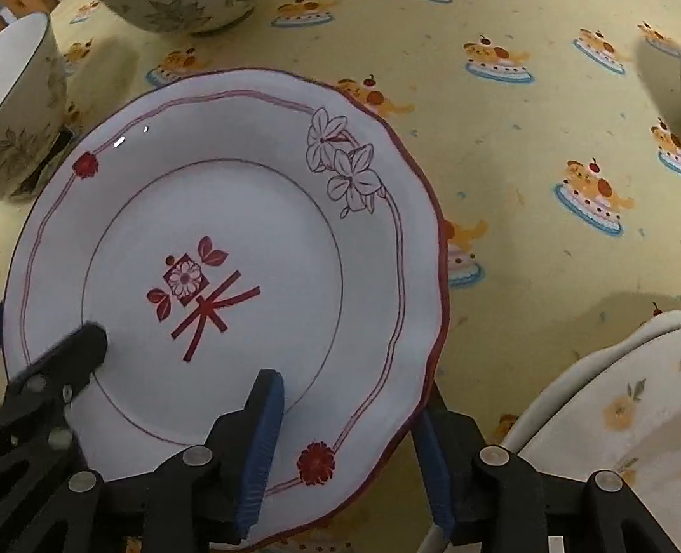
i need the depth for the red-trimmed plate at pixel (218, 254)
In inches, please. It's roughly 6 in from the lens.
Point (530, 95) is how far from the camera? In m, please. Looks like 0.16 m.
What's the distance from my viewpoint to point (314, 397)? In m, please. Maybe 0.12 m.
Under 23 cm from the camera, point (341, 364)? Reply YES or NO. YES.
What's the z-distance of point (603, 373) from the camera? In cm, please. Around 9 cm.
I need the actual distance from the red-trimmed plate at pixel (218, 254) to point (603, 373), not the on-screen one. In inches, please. Around 5 in.
